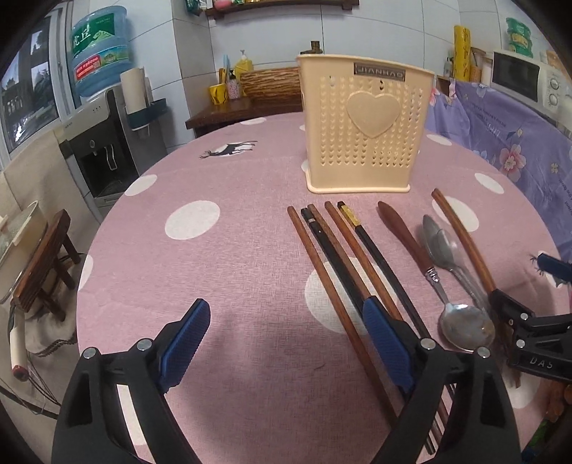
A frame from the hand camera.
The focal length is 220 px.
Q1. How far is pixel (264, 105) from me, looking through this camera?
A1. 27.6 inches.

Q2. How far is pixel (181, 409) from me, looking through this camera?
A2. 3.9 inches.

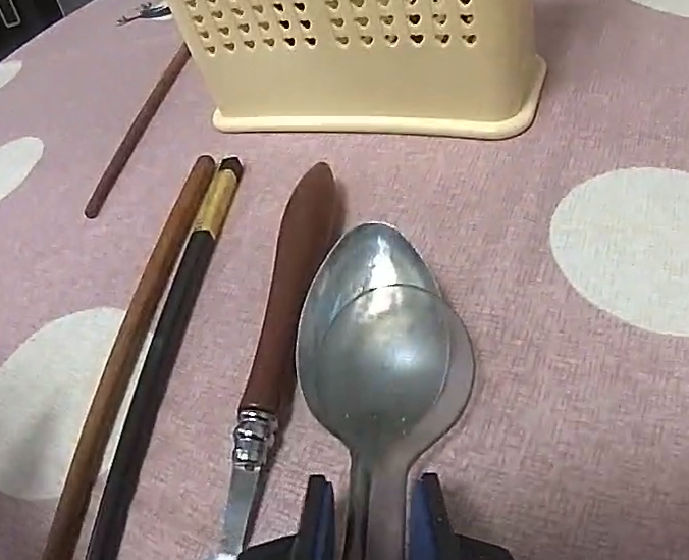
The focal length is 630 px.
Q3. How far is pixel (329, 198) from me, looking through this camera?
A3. 7.6 inches.

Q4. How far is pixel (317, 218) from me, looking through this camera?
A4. 7.3 inches.

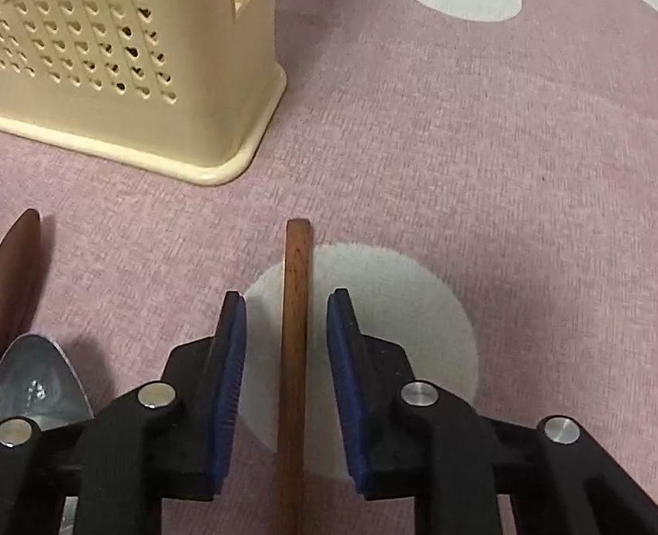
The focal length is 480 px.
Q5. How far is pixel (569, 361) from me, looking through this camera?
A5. 5.1 inches.

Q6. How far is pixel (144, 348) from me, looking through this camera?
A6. 5.0 inches.

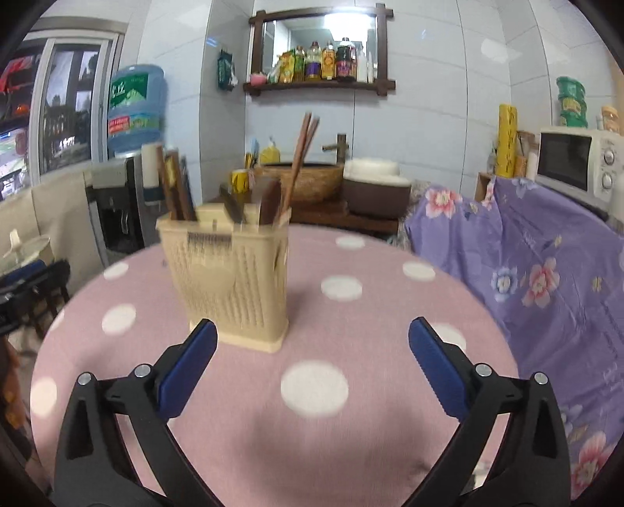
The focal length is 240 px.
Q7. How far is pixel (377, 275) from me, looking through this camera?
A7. 17.4 inches.

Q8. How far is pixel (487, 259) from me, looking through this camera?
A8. 26.8 inches.

